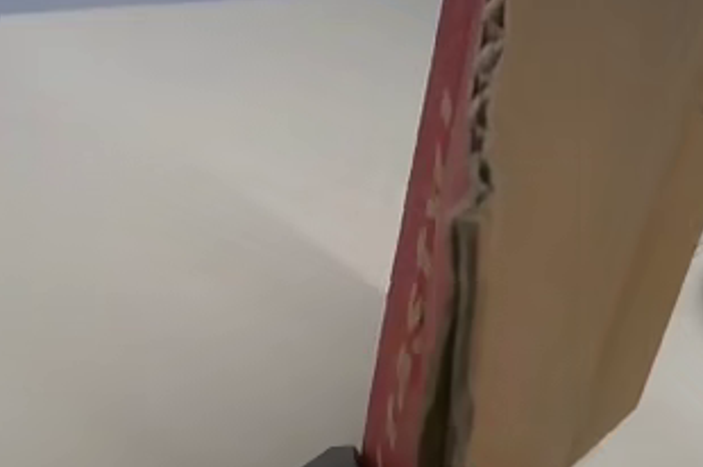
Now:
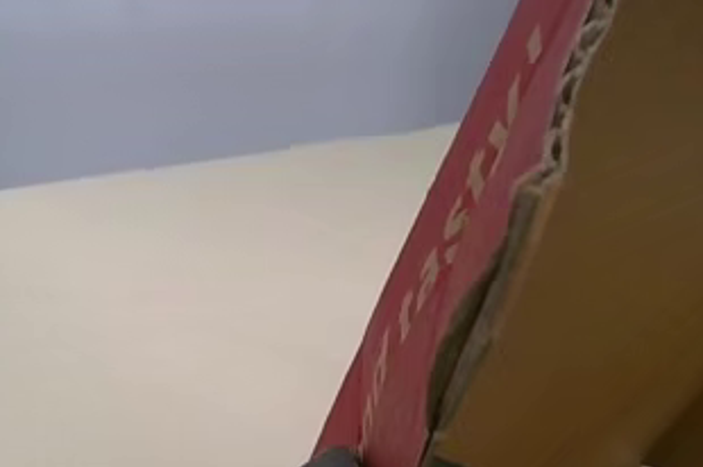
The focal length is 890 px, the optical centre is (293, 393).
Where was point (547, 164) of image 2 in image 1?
on the gripper
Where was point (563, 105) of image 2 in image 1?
on the gripper
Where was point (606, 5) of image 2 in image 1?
on the gripper
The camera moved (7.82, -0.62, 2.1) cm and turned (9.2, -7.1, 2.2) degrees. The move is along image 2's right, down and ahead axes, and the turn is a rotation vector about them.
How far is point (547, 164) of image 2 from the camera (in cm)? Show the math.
In image 1: it moves with the camera, so can't triangulate
Depth ≈ 6.1 cm
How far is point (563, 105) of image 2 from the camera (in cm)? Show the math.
In image 1: it moves with the camera, so can't triangulate
Depth ≈ 6.2 cm
